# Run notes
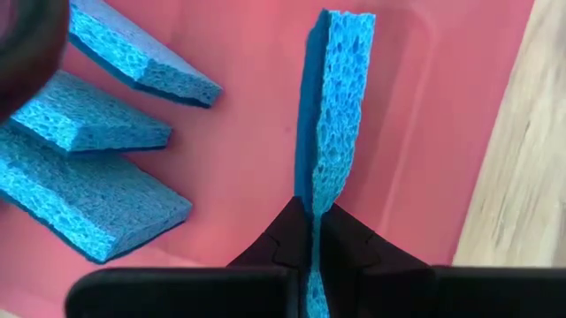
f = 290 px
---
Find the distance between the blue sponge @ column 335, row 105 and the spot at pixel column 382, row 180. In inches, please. 3
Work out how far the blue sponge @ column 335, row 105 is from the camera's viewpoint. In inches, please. 3
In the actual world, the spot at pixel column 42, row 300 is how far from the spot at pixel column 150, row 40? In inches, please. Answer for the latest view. 7
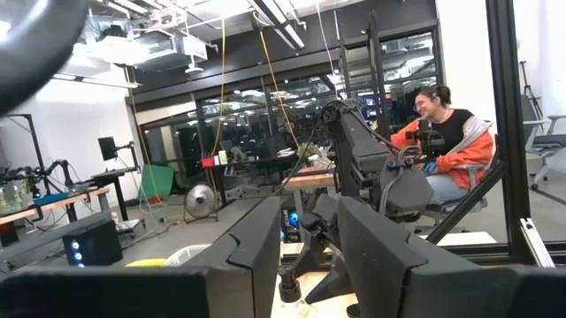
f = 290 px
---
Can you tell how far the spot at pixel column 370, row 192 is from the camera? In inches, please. 15
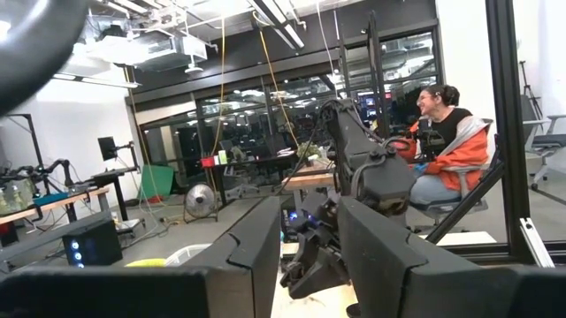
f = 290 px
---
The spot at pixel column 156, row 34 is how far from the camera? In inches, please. 172
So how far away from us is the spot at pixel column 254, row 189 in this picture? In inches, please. 193
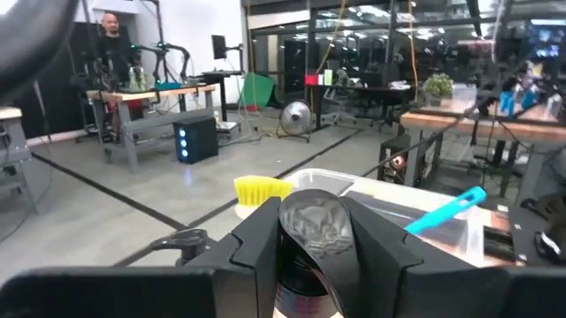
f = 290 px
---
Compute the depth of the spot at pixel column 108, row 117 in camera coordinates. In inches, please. 125
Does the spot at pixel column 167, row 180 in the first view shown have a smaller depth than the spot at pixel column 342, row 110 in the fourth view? Yes
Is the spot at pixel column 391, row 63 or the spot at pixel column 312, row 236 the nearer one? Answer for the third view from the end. spot at pixel column 312, row 236
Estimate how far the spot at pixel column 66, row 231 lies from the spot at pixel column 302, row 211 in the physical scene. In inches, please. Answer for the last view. 102
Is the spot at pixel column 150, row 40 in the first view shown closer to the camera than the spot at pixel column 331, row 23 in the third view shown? Yes
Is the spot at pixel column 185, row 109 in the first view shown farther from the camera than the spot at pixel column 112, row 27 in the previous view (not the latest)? No
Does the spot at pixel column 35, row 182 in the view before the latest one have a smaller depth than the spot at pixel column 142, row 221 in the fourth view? No
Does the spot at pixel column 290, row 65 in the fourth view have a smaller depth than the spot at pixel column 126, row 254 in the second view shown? No
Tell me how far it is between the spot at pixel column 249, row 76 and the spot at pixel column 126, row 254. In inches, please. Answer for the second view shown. 128
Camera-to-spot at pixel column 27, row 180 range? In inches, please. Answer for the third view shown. 115
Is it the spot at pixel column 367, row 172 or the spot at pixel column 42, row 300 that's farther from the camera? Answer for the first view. spot at pixel column 42, row 300
